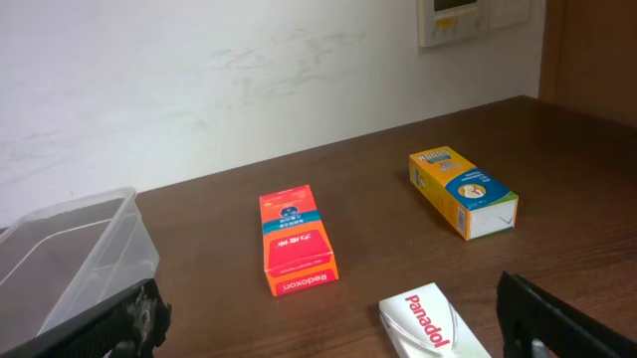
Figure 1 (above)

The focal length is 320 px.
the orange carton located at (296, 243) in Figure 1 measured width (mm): 69
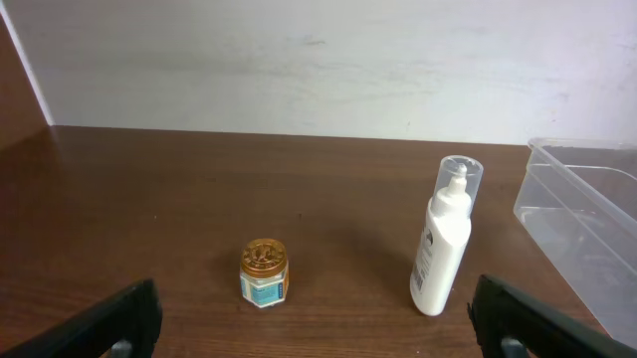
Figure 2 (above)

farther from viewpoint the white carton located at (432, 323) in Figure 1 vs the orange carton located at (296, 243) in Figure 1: orange carton
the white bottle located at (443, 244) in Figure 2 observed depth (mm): 238
